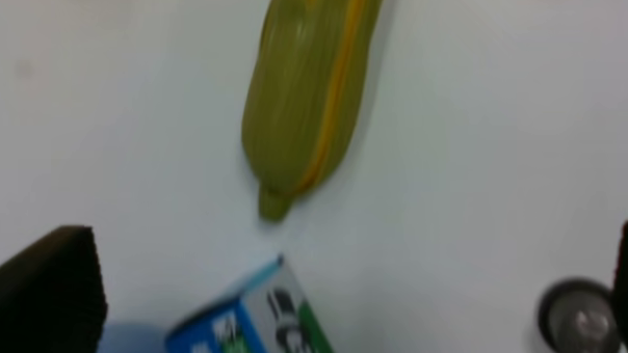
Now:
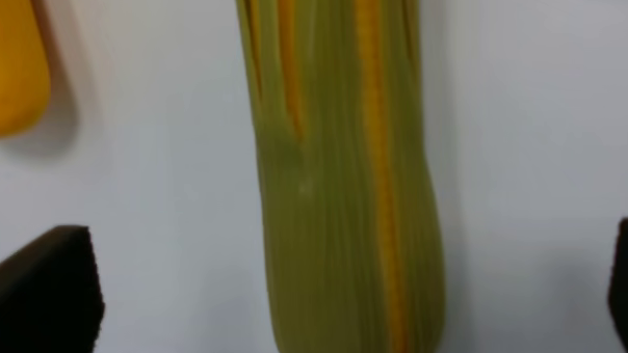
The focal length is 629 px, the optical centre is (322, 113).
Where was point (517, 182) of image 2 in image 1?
[419, 81]
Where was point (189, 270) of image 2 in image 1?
[173, 92]
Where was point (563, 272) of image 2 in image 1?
[427, 141]
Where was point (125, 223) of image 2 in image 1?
[131, 48]
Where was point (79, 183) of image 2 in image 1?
[103, 9]
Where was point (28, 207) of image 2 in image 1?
[50, 17]
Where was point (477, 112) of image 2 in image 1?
[409, 33]
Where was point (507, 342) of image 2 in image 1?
[381, 178]
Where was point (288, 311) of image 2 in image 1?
[266, 105]
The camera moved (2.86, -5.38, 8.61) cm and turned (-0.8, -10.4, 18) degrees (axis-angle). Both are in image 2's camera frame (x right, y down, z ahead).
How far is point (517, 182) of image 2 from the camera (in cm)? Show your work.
Match in image 1: (419, 81)
Lens distortion: small
Corrected for the turn = (419, 81) rotated by (0.8, 10.4, -18) degrees = (522, 23)
Parallax in y = 23 − 182 = -159 px
Pixels from centre = 23 − 113 = -90 px
Depth = (focal length × move down − pixels from centre × move ahead) / parallax = (629 × (-5.38) − (-90) × 8.61) / (-159) = (-3384.02 − (-774.9)) / (-159) = -2609.12 / (-159) = 16.4 cm
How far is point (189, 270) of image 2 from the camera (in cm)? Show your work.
Match in image 1: (173, 92)
Lens distortion: small
Corrected for the turn = (173, 92) rotated by (0.8, 10.4, -18) degrees = (287, 112)
Parallax in y = 112 − 270 = -158 px
Pixels from centre = 112 − 113 = -1 px
Depth = (focal length × move down − pixels from centre × move ahead) / parallax = (629 × (-5.38) − (-1) × 8.61) / (-158) = (-3384.02 − (-8.61)) / (-158) = -3375.41 / (-158) = 21.4 cm
